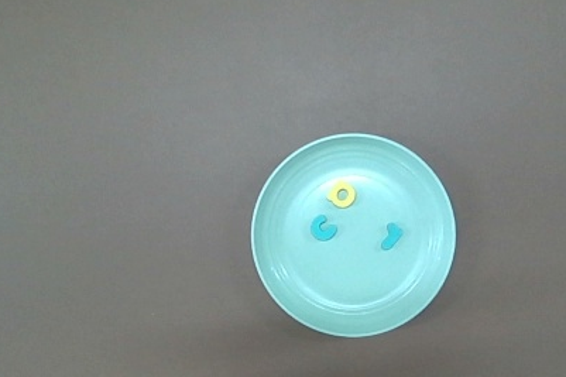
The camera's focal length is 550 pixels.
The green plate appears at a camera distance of 55 cm.
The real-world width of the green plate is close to 20 cm.
